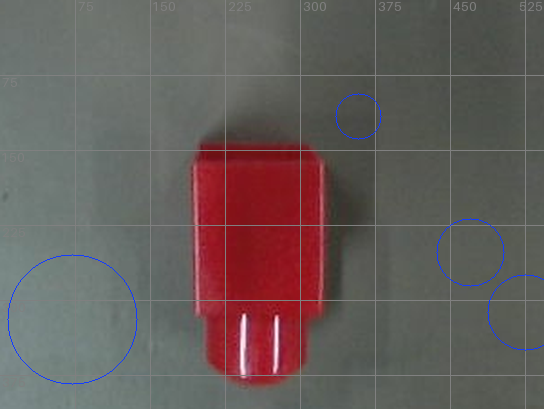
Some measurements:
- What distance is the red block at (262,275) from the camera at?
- 19.6 cm
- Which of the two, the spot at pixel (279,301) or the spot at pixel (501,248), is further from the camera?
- the spot at pixel (501,248)
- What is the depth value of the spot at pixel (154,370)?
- 23.4 cm
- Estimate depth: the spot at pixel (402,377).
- 23.8 cm
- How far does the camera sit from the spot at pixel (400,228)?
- 22.9 cm
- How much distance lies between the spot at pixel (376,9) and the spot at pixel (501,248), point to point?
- 7.3 cm
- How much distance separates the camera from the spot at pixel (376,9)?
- 21.7 cm
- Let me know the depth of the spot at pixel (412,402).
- 24.0 cm
